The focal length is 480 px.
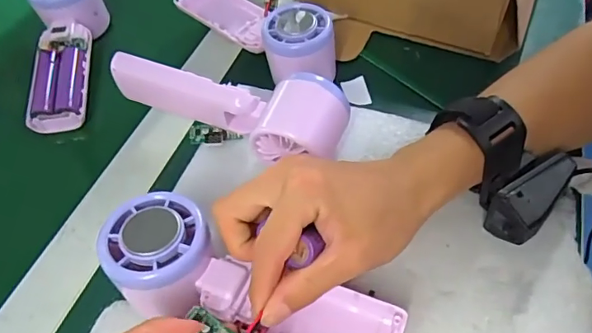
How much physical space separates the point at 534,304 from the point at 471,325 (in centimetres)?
4.1

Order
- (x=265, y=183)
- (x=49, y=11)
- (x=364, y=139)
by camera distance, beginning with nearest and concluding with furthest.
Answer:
(x=265, y=183) → (x=364, y=139) → (x=49, y=11)

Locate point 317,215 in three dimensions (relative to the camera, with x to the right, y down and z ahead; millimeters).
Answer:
(11, 25, 247)

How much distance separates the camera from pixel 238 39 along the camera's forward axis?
0.421m

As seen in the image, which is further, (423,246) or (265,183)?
(423,246)

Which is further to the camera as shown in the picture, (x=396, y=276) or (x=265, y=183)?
(x=396, y=276)

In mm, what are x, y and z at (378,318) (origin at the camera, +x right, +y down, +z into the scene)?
(45, 82, 257)

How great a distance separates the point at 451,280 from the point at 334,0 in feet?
0.944

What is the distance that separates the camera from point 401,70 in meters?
0.416

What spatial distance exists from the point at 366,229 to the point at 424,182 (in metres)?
0.046

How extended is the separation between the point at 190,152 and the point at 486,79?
0.251 metres

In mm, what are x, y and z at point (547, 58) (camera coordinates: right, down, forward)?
(181, -78, 334)

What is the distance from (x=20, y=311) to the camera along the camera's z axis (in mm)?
309

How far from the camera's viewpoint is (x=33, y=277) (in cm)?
32.1

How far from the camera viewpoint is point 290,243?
0.810 ft

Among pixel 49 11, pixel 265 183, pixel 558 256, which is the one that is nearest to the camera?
pixel 265 183

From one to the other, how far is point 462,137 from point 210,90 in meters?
0.169

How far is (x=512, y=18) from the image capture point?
1.339 ft

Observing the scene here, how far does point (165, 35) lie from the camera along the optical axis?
0.666 m

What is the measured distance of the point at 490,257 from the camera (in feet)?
0.973

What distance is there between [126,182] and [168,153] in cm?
3.7

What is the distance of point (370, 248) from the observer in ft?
0.820

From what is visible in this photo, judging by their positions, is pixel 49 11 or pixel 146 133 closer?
pixel 146 133
